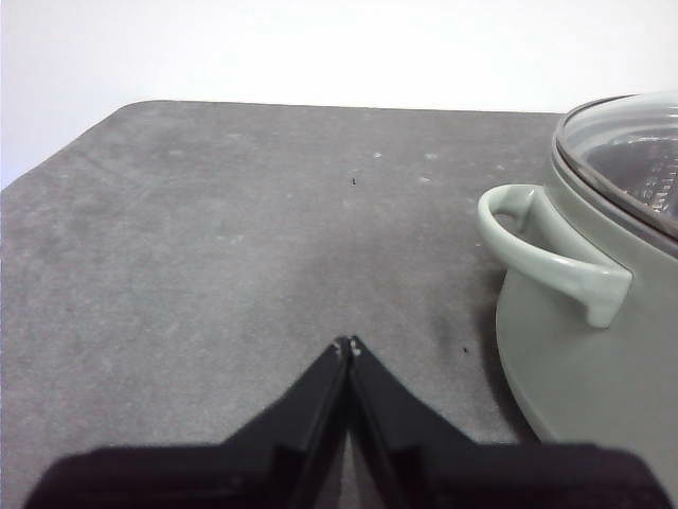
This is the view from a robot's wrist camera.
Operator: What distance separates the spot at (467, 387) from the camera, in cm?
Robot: 27.8 cm
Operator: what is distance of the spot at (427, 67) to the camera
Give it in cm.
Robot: 71.5 cm
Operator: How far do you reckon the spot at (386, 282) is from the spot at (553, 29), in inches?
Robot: 21.0 in
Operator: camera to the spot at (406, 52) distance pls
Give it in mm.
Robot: 703 mm
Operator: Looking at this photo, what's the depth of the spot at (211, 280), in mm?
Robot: 358 mm
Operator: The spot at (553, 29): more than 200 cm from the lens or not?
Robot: No
